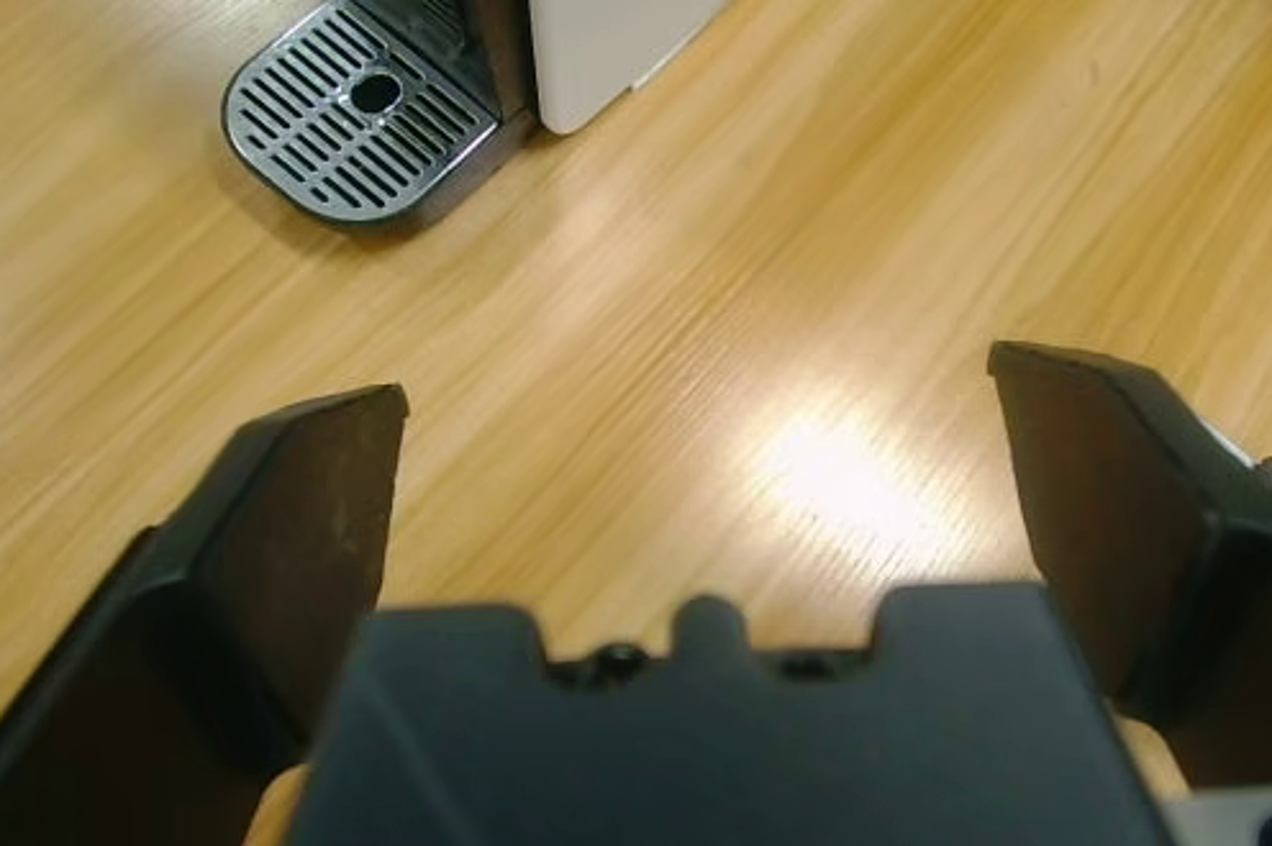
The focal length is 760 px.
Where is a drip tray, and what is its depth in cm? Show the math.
Position in the image: (347, 119)
Opposite edges: (267, 49), (430, 193)
Apparent span = sqrt((430 - 267)**2 + (193 - 49)**2) = 217 px
Actual span ~ 8.4 cm
Depth = focal length * actual span / apparent span = 760 * 8.4 / 217 = 29.4 cm
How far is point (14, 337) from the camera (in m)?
0.274
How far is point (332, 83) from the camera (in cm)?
28.8
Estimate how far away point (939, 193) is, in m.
0.346
